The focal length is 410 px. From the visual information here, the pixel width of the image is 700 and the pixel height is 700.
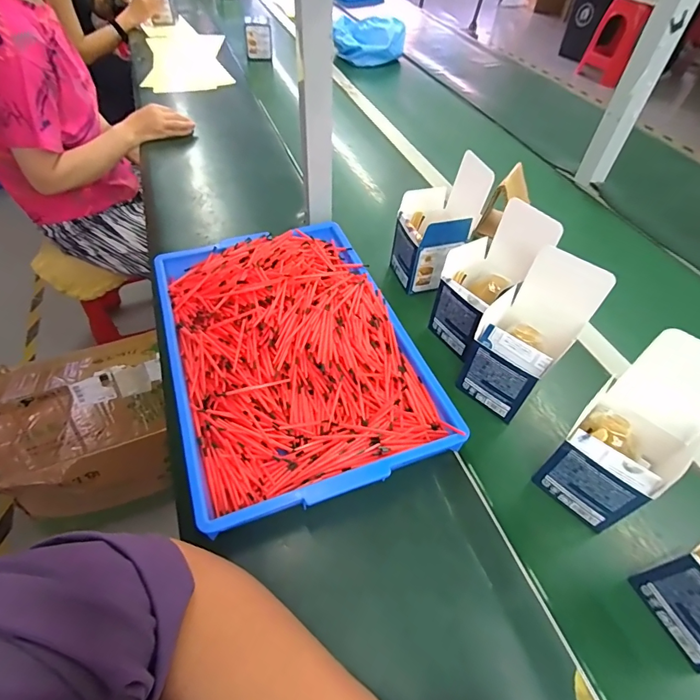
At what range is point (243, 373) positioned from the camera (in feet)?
1.578

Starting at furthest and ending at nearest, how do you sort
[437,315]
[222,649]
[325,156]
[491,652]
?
1. [325,156]
2. [437,315]
3. [491,652]
4. [222,649]

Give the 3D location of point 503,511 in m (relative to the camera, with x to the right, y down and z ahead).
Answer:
(0.170, 0.181, 0.461)

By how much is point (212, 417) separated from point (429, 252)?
0.377m

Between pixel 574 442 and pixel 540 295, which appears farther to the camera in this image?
pixel 540 295

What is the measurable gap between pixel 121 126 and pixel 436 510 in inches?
40.41

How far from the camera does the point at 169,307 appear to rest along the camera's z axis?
1.792 feet

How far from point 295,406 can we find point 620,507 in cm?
33.9

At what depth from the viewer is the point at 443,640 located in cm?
37.9

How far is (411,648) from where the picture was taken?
1.256 ft

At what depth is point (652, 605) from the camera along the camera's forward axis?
38.0 cm

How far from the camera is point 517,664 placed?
0.353 metres

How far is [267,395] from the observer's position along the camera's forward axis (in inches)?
18.61

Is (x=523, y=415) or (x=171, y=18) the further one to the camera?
(x=171, y=18)

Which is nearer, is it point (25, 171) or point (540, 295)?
point (540, 295)

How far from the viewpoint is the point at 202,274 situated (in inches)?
22.98

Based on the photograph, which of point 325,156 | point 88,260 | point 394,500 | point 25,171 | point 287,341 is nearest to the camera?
point 394,500

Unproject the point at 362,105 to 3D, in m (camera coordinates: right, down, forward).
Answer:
(0.034, -0.687, 1.179)

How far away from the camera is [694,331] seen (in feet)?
2.261

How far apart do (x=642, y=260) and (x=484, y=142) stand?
534mm

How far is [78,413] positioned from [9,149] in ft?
1.935

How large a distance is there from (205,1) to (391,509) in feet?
8.925

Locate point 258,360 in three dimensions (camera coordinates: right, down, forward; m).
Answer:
(-0.109, 0.012, 0.485)
